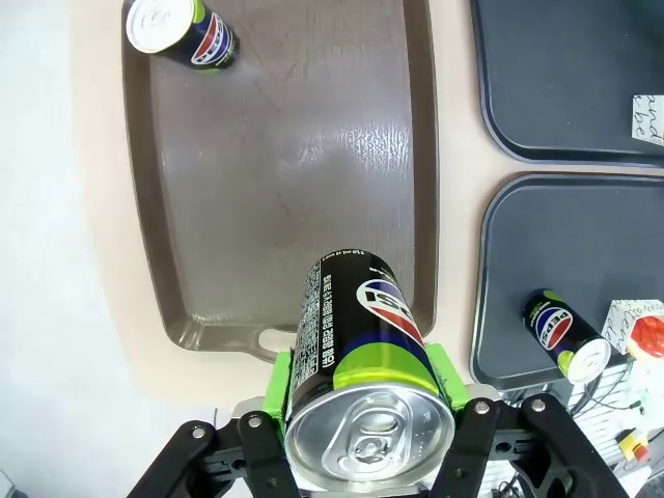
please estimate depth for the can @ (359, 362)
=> 0.103m
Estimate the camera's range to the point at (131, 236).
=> 0.364m
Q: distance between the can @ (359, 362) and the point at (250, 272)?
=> 0.294m
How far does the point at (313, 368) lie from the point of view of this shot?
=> 0.109m
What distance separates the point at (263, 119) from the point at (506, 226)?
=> 0.265m
